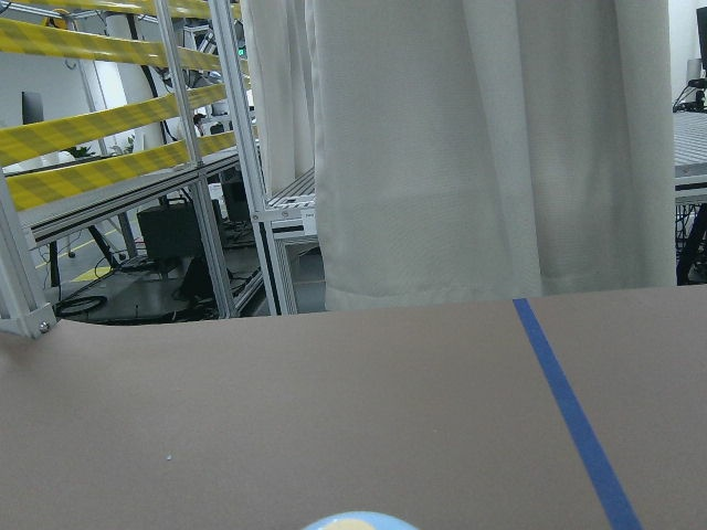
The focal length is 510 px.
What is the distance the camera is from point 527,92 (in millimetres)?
867

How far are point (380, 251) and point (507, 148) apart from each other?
0.979 feet

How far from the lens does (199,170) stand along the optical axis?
2206 mm

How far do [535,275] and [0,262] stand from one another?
76.0 cm

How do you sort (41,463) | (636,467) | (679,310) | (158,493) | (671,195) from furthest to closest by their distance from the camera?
(671,195)
(679,310)
(41,463)
(158,493)
(636,467)

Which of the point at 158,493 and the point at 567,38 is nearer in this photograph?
the point at 158,493

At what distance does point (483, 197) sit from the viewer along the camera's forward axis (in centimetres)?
92.4

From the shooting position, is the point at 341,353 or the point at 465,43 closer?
the point at 341,353

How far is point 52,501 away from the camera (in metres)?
0.239

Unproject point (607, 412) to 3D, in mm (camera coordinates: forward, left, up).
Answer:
(243, -120, -69)

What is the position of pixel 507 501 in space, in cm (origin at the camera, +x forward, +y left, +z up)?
(20.1, -6.1, -9.2)

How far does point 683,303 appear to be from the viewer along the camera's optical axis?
337 mm

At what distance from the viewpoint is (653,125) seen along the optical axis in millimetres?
768

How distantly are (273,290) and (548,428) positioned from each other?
865 millimetres

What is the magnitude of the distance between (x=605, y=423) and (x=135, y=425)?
24.7 cm

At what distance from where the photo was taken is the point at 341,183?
94.5 cm

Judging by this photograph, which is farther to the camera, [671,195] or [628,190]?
[628,190]

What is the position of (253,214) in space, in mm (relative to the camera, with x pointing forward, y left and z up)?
(1011, 197, 103)

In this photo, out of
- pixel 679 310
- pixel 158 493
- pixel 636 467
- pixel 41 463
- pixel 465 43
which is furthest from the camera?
pixel 465 43

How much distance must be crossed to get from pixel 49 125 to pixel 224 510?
4.909 ft

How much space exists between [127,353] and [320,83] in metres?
0.662

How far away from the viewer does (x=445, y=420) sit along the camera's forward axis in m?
0.256

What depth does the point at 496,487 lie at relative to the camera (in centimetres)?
20.9
